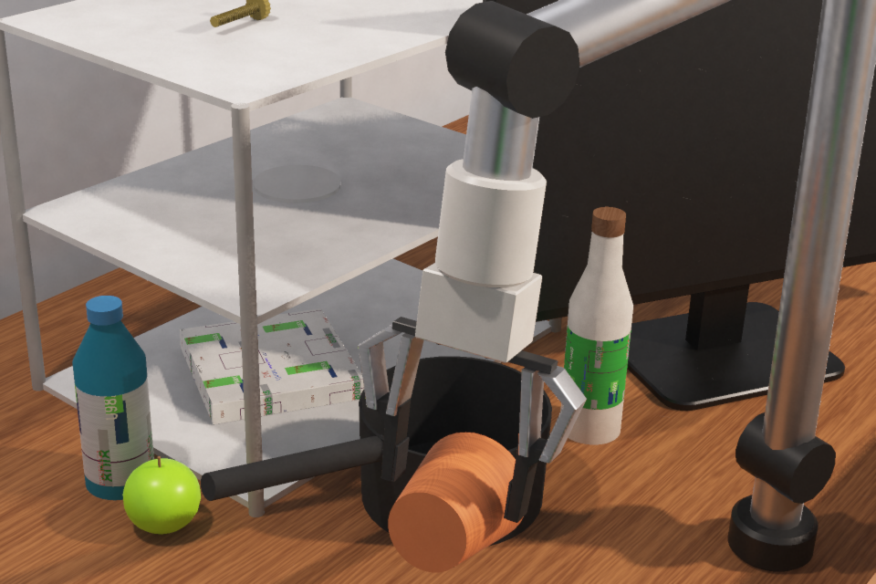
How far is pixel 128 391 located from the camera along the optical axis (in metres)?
1.212

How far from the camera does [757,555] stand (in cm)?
118.5

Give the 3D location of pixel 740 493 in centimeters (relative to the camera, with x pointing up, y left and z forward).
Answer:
(-18.5, -27.8, 129.1)

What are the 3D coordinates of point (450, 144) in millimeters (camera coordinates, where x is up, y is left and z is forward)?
(159, -13, 1516)

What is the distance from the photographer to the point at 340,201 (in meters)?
1.375

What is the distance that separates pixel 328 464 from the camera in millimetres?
1145

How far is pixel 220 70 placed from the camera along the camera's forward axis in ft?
3.740

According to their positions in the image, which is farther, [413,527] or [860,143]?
[860,143]

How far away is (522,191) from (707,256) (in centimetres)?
63.4

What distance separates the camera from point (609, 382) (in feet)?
4.348

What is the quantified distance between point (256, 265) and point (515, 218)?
0.446m

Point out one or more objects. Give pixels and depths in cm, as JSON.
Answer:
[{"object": "bottle", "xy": [600, 332], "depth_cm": 129.8}, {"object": "box", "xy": [286, 365], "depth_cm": 141.4}]

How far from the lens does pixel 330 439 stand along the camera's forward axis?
133.9cm

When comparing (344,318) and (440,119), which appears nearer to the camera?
(344,318)

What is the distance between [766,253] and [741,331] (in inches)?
3.87

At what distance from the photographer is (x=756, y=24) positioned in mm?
1333

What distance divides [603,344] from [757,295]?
1.338ft
